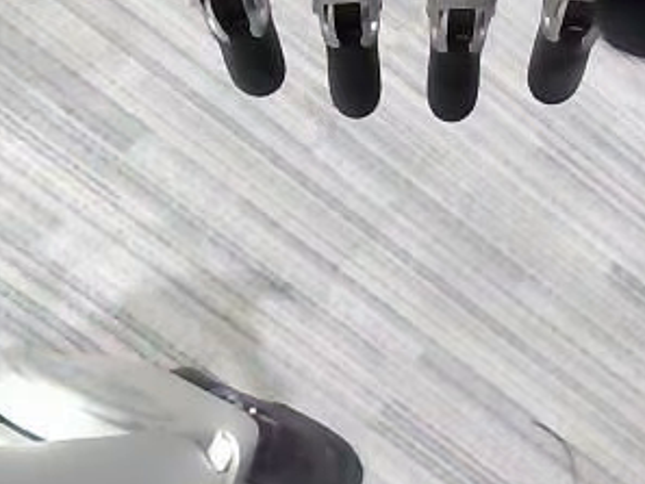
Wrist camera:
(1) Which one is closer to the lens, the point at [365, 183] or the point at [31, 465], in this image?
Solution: For the point at [365, 183] versus the point at [31, 465], closer to the camera is the point at [31, 465].
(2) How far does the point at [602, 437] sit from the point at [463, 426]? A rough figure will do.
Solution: In the real scene, the point at [463, 426] and the point at [602, 437] are separated by 13 cm, point to point.
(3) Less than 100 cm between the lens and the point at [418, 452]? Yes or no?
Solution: Yes.
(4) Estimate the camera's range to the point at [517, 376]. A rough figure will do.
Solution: From where the picture was taken, the point at [517, 376] is about 57 cm away.
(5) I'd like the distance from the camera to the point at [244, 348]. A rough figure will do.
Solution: The point at [244, 348] sits 57 cm from the camera.
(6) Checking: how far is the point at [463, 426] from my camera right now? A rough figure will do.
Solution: The estimated depth of the point at [463, 426] from the camera is 56 cm.
